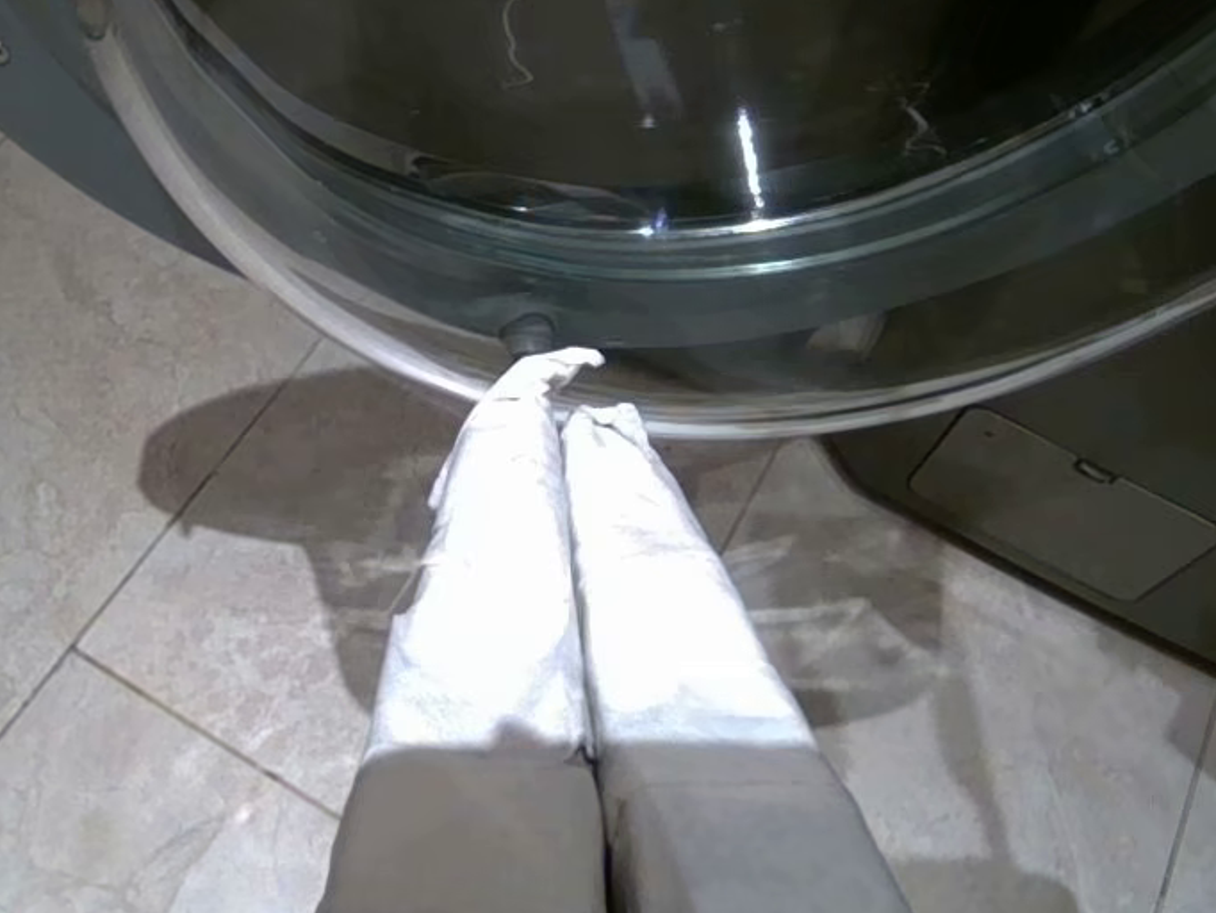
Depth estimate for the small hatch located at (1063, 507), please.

715mm

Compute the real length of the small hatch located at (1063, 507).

160mm

